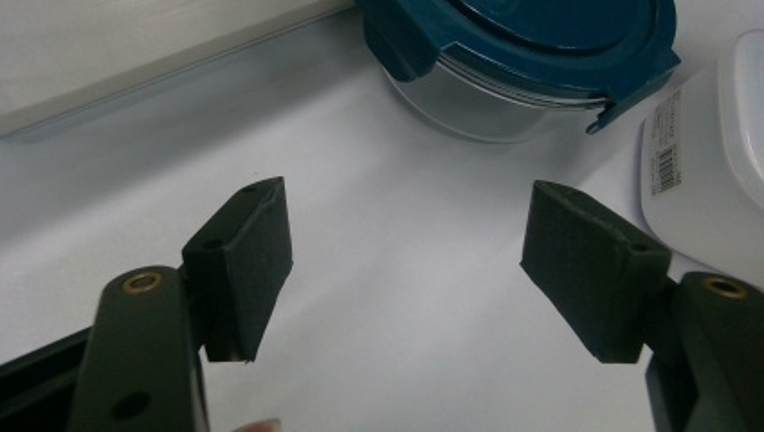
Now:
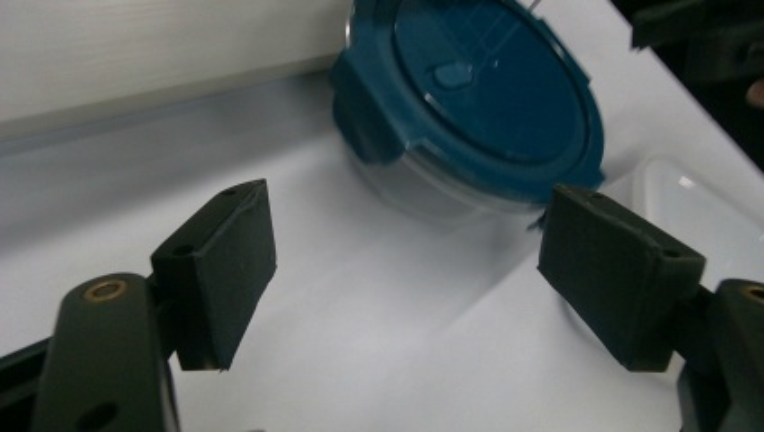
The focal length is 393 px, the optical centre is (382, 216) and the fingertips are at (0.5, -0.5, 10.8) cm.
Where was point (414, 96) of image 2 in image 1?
[447, 2]
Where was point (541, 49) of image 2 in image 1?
out of view
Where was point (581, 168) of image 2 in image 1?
[645, 49]
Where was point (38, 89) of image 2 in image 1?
[99, 57]
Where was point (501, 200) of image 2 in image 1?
[557, 99]
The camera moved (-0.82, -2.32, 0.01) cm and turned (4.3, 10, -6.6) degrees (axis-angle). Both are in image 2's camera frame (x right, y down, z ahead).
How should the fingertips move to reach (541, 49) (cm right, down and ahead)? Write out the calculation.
In image 1: out of view, so can't triangulate
Estimated depth ≈ 21.9 cm
Right of the camera ≈ 9.0 cm
Down from the camera ≈ -9.4 cm
Offset = (right, down, depth) - fingertips = (9.0, -9.4, 21.9) - (0.5, -0.5, 10.8) = (8.5, -8.9, 11.1) cm
Is that point where the fingertips would close? no
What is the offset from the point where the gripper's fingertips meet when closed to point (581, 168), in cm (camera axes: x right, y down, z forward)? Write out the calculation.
In image 1: (645, 49)
Lens distortion: small
Corrected for the turn = (645, 49) rotated by (-4.3, -10, 6.6) degrees = (564, 120)
Shift in y = 120 - 168 = -48 px
Pixels from centre = 120 - 216 = -96 px
Depth = (focal length × move down - pixels from centre × move ahead) / shift = (393 × (-2.32) - (-96) × 0.01) / (-48) = (-911.76 - (-0.96)) / (-48) = -910.8 / (-48) = 19.0 cm
Right of the camera = (x - centre x) × depth / focal length = (581 - 382) × 19.0 / 393 = 9.6 cm
Down from the camera = (y - centre y) × depth / focal length = (168 - 216) × 19.0 / 393 = -2.3 cm
Offset = (right, down, depth) - fingertips = (9.6, -2.3, 19.0) - (0.5, -0.5, 10.8) = (9.1, -1.8, 8.2) cm
Is that point where the fingertips would close? no
